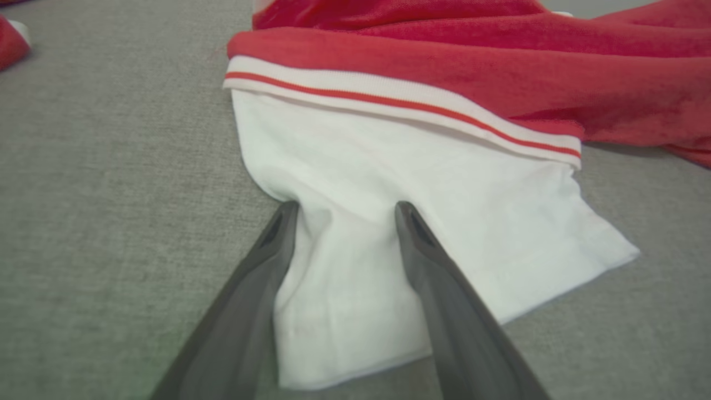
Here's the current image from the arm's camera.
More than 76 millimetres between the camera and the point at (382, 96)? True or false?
true
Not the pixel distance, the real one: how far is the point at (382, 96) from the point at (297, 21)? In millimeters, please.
62 millimetres
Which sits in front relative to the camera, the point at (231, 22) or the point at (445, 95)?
the point at (445, 95)
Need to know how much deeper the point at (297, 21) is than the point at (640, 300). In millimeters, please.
34 millimetres
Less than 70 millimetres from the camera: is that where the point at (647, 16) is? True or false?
false
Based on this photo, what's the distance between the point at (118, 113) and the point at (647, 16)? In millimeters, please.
258 millimetres
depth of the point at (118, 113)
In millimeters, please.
114 millimetres
